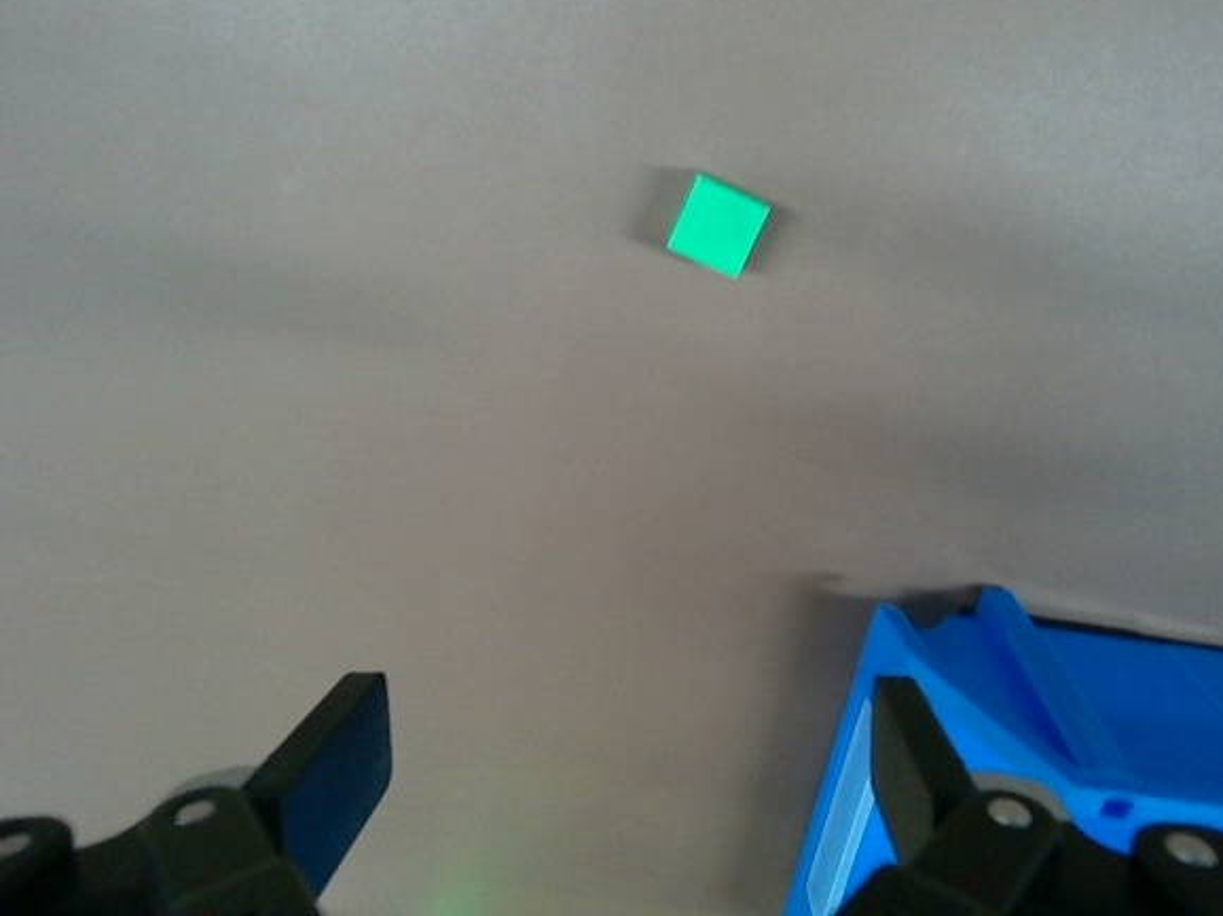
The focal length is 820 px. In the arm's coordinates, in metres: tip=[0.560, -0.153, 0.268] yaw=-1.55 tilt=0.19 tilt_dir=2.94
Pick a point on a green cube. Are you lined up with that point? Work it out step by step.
Green cube: pixel (718, 223)
Where the gripper would land: (685, 391)
Gap right in the picture ≈ 0.018 m
Gap up in the picture ≈ 0.087 m
Picture right, in the arm's axes = (cos(yaw), sin(yaw)) = (cos(-1.55), sin(-1.55)) = (0.021, -1.000)
Picture up, in the arm's axes = (-sin(yaw), cos(yaw)) = (1.000, 0.021)
Move = gap right × picture right + gap up × picture up = 0.018 × (0.021, -1.000) + 0.087 × (1.000, 0.021) = (0.087, -0.016) m
Goal = tip + move = (0.560, -0.153) + (0.087, -0.016) = (0.647, -0.169) m
Distance to move = √(0.087² + (-0.016)²) = 0.088 m
Lined up (within 0.02 m)? 0.088 ≥ 0.02, so no
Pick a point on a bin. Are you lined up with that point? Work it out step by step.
Bin: pixel (1101, 749)
Where the gripper would land: (685, 391)
Gap right in the picture ≈ 0.186 m
Gap up in the picture ≈ -0.140 m
Picture right, in the arm's axes = (cos(yaw), sin(yaw)) = (cos(-1.55), sin(-1.55)) = (0.021, -1.000)
Picture up, in the arm's axes = (-sin(yaw), cos(yaw)) = (1.000, 0.021)
Move = gap right × picture right + gap up × picture up = 0.186 × (0.021, -1.000) + (-0.140) × (1.000, 0.021) = (-0.136, -0.189) m
Goal = tip + move = (0.560, -0.153) + (-0.136, -0.189) = (0.424, -0.342) m
Distance to move = √((-0.136)² + (-0.189)²) = 0.233 m
Lined up (within 0.02 m)? 0.233 ≥ 0.02, so no
